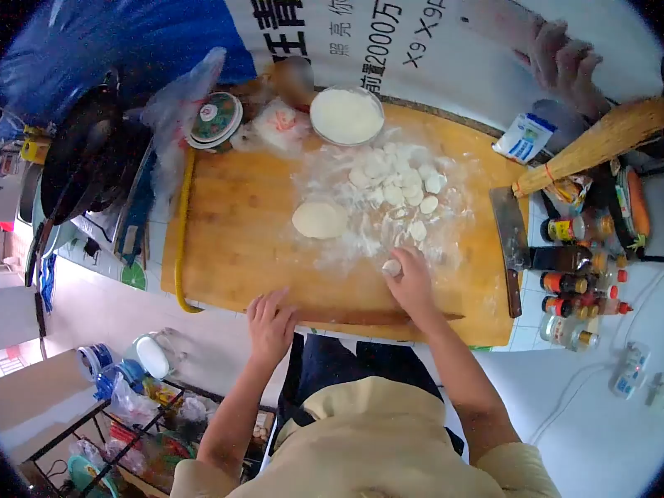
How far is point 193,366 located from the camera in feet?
3.916

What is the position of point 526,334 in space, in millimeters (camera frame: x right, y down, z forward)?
(544, 234, 529)

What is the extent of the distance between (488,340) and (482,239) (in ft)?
0.833

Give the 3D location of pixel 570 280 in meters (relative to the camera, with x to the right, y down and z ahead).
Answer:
(0.620, 0.074, 0.441)

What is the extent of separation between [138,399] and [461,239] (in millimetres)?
1532

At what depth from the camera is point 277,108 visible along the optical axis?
441mm

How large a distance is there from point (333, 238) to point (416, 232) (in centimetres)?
17.2

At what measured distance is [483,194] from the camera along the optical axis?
1.689ft

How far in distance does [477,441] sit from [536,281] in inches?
19.61

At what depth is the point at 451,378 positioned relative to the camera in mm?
349

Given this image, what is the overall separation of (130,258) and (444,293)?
2.469 ft

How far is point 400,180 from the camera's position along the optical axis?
477mm

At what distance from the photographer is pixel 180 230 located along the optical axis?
51.2cm

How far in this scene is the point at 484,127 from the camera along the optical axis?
490mm

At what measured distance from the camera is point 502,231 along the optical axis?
502mm

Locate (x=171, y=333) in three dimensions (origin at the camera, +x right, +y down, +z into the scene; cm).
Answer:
(-91.7, 47.0, 118.0)

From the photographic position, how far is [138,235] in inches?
19.07

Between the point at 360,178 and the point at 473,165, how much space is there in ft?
0.945
